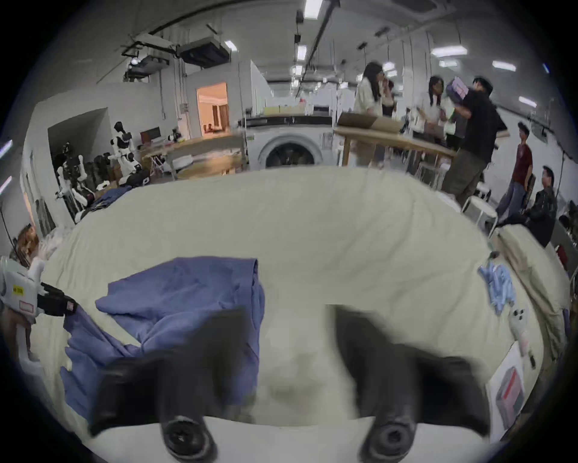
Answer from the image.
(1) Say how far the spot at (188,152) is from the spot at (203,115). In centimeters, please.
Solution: 545.2 cm.
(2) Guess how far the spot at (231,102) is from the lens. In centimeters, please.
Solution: 438.0 cm.
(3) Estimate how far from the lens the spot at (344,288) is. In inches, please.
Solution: 10.0 in.
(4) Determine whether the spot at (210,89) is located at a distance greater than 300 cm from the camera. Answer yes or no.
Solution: Yes.
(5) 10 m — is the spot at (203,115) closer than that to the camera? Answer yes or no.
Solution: Yes.
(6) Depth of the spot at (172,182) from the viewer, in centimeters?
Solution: 78.3 cm.
